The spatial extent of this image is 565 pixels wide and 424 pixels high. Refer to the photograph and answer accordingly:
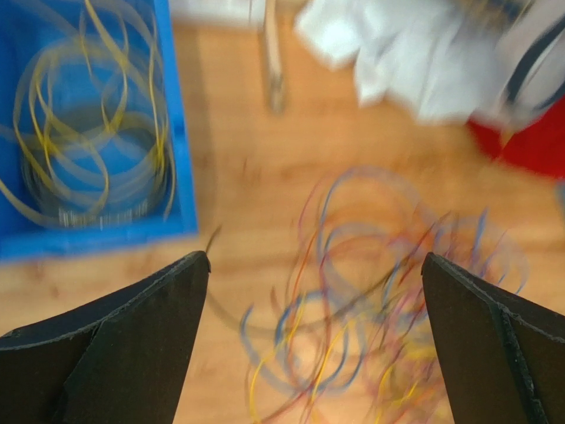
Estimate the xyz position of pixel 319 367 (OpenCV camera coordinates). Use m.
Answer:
(0.037, 0.153, 0.372)

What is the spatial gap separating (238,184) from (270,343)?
0.16 meters

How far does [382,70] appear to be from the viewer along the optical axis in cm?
42.7

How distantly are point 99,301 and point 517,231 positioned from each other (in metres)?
0.50

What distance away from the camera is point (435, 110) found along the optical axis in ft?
1.52

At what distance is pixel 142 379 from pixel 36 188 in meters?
0.32

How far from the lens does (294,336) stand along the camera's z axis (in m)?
0.38

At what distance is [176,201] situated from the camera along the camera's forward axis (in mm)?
356

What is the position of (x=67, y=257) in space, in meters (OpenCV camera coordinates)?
(-0.188, 0.040, 0.352)

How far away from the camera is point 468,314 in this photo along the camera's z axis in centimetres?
10.0

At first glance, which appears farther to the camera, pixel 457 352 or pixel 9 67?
pixel 9 67

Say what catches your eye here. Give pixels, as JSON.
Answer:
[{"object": "blurred cables", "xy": [368, 309]}]

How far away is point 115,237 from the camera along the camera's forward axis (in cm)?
30.9

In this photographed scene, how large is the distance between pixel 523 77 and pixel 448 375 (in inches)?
10.17

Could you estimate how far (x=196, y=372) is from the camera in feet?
1.15

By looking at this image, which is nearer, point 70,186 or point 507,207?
point 70,186

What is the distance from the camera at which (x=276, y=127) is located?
0.42m

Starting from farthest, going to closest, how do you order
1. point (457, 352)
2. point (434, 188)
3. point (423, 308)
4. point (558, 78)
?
1. point (434, 188)
2. point (423, 308)
3. point (558, 78)
4. point (457, 352)
